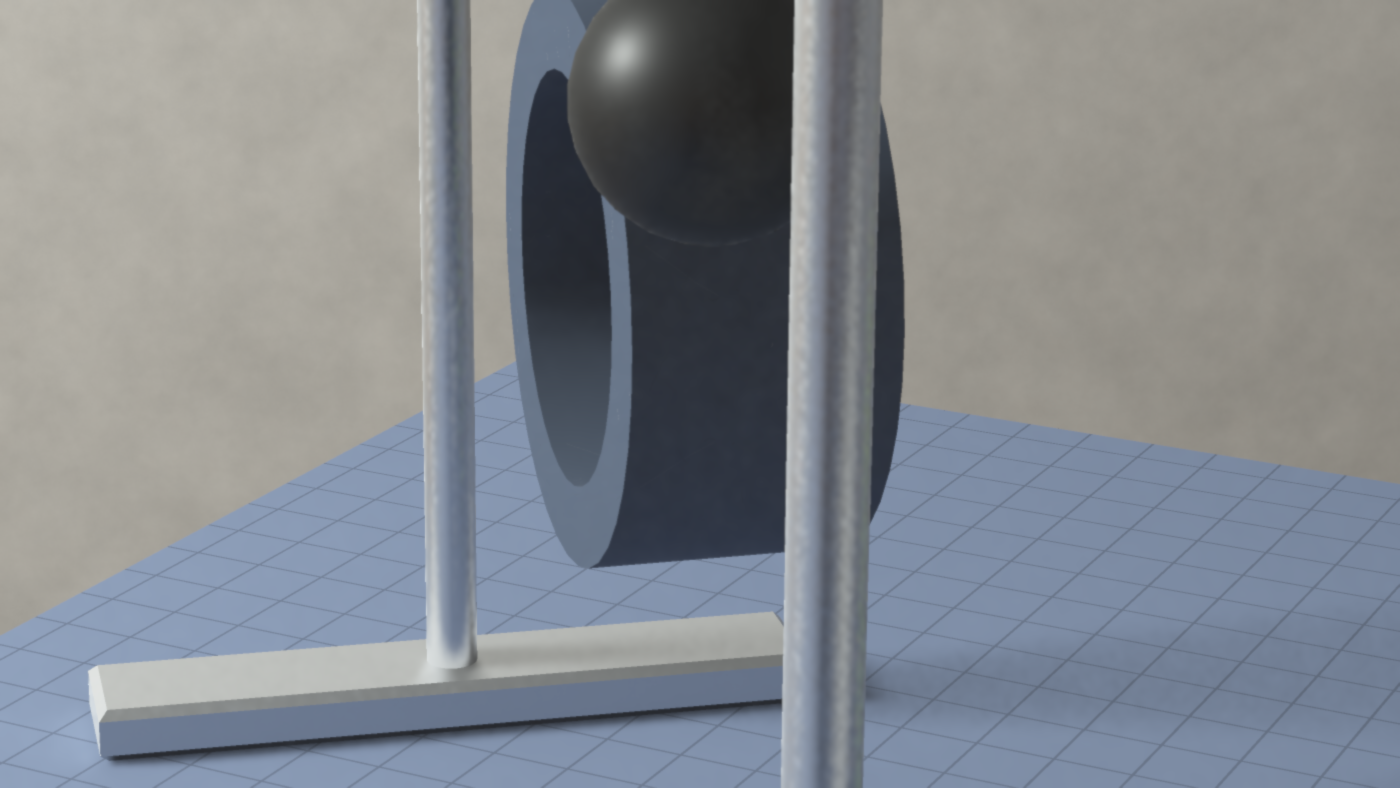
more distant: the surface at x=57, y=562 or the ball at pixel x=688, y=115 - The surface at x=57, y=562.
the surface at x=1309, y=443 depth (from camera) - 307 cm.
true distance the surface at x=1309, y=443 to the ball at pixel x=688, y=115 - 261 cm.
